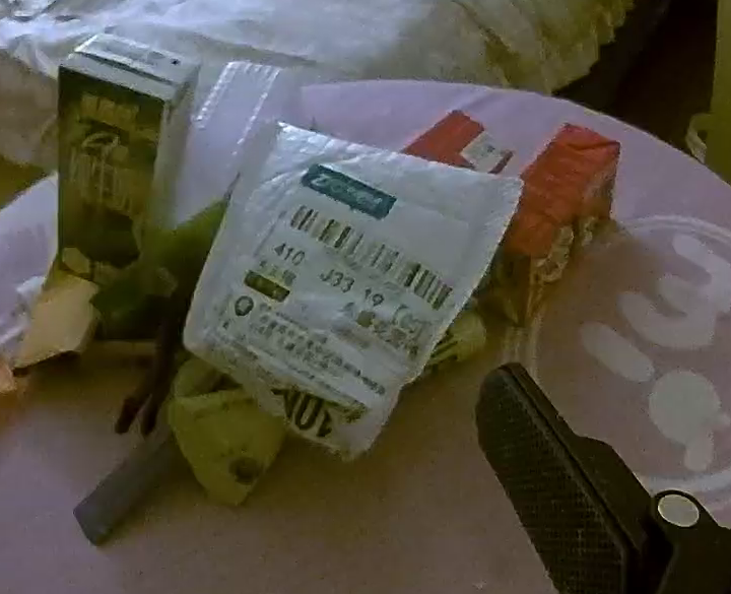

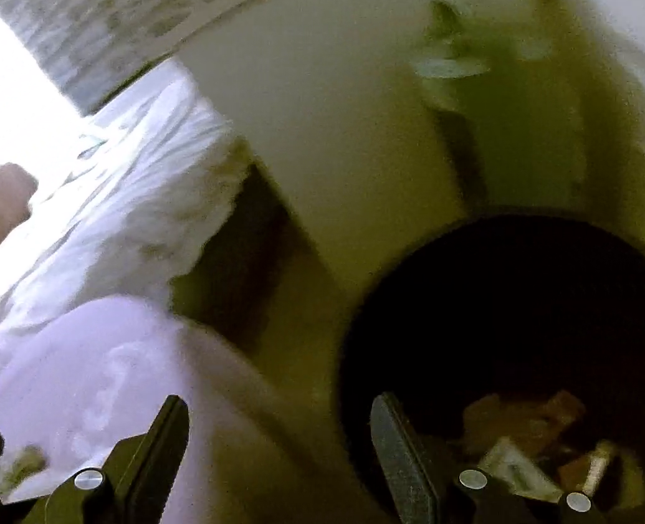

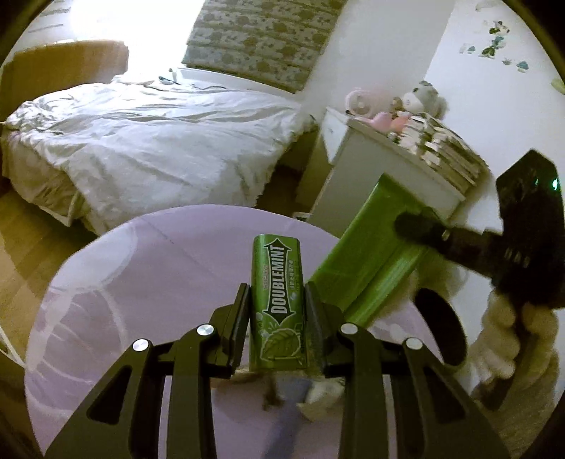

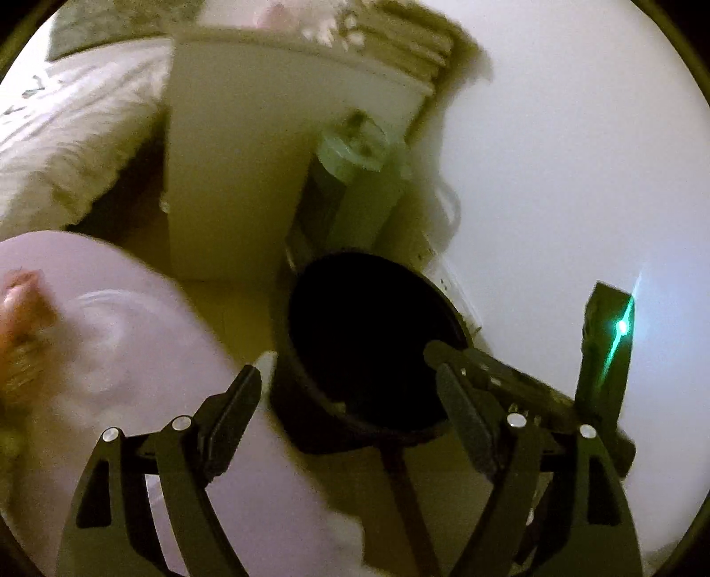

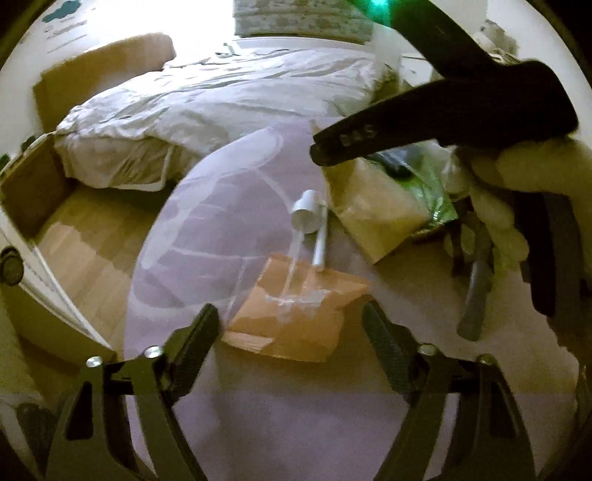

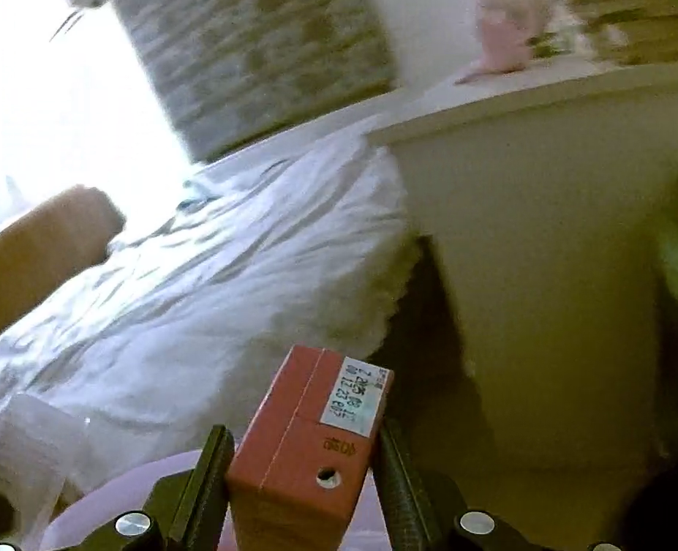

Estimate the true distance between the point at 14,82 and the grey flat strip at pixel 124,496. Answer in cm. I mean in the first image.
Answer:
about 118.5 centimetres
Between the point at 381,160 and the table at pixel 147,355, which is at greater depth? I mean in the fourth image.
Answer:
the point at 381,160
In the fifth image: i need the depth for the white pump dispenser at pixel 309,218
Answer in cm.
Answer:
about 16.4 centimetres
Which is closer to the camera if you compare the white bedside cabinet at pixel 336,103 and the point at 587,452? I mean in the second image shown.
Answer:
the point at 587,452
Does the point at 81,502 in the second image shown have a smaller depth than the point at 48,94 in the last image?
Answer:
yes
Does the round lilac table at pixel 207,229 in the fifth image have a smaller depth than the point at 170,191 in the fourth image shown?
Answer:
yes
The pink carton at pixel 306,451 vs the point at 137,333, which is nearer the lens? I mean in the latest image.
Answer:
the pink carton at pixel 306,451
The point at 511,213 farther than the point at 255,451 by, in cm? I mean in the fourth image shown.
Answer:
about 27.6 centimetres
